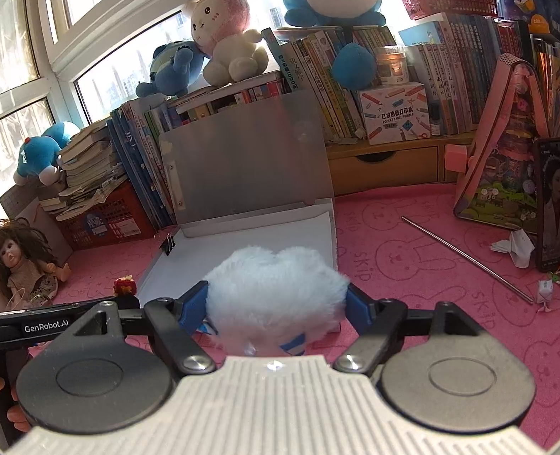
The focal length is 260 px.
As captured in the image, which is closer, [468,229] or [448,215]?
[468,229]

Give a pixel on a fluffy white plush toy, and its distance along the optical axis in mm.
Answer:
[275, 284], 118 mm

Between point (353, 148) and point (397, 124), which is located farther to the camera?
point (353, 148)

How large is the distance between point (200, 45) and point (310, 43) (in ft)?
0.790

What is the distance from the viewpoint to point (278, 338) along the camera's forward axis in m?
0.111

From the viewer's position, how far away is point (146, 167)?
19.34 inches

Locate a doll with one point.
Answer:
[22, 263]

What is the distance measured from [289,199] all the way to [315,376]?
406 millimetres

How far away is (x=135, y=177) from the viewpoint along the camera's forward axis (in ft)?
1.641

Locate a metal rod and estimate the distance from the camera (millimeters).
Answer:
[468,258], 278 millimeters

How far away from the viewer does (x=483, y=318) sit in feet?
0.693

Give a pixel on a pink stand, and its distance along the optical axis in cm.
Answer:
[499,156], 25.8 cm

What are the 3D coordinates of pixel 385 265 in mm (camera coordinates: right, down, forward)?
(137, 49, 324)

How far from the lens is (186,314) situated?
0.318 ft

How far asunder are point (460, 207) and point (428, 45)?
27.2 centimetres

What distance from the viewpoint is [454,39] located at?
0.980 feet

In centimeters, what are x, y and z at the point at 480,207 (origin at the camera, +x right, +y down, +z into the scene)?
(29.5, -2.8, 30.9)

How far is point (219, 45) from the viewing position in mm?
428

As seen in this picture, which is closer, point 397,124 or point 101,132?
point 397,124

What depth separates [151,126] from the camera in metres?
0.465

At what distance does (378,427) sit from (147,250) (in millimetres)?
569
